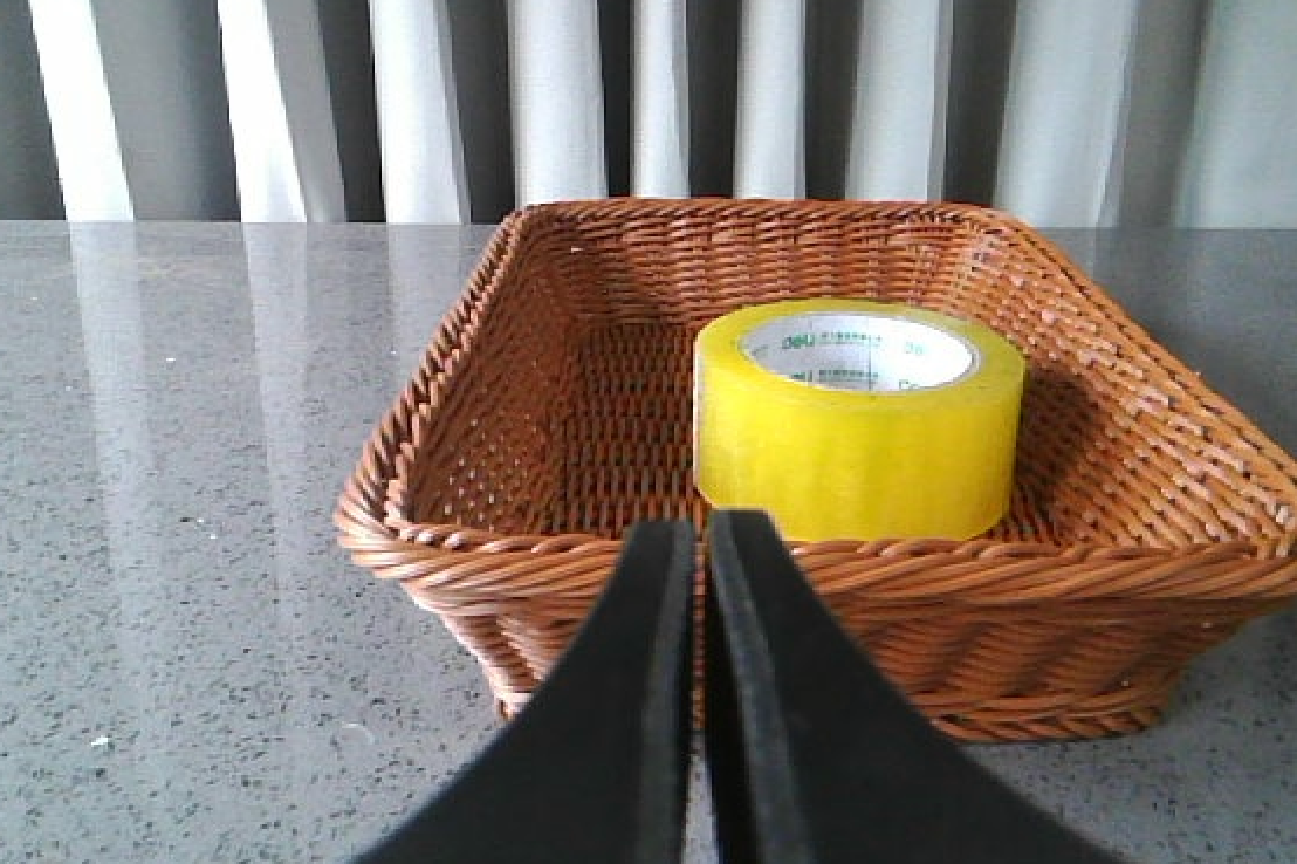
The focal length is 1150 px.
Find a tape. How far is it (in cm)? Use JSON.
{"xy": [851, 417], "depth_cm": 34.0}
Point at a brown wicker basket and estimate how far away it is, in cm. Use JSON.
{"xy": [1164, 528], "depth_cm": 32.9}
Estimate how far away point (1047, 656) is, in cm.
27.8
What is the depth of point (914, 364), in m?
0.41
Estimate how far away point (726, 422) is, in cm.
36.5
